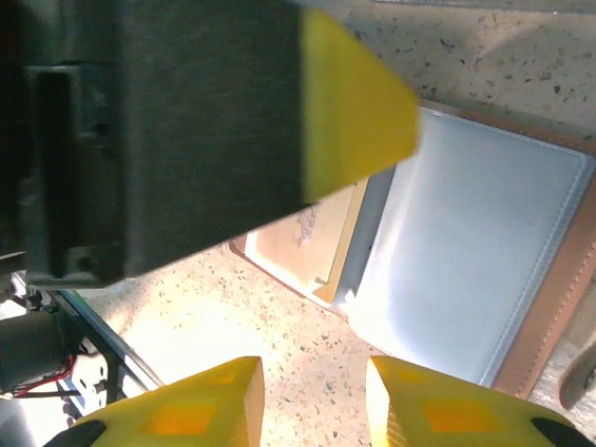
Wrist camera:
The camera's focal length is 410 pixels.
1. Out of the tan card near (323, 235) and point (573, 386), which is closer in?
point (573, 386)
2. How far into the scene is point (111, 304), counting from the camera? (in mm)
360 mm
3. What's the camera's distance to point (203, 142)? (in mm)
73 mm
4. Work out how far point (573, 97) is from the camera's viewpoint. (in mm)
127 mm
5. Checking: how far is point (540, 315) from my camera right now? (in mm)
134 mm
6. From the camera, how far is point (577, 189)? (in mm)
122 mm
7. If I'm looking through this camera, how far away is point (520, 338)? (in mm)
138 mm
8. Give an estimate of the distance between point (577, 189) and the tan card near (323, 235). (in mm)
98 mm
